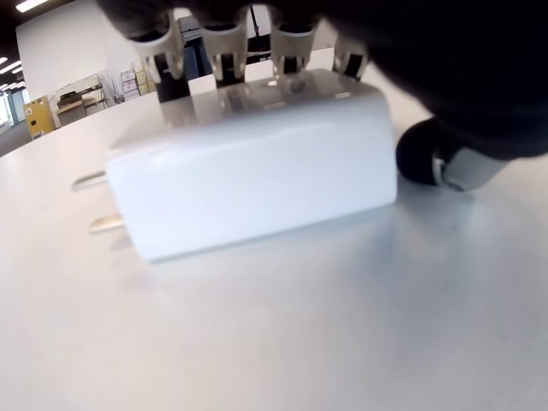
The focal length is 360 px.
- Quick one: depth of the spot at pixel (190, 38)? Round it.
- ~4.9 meters.
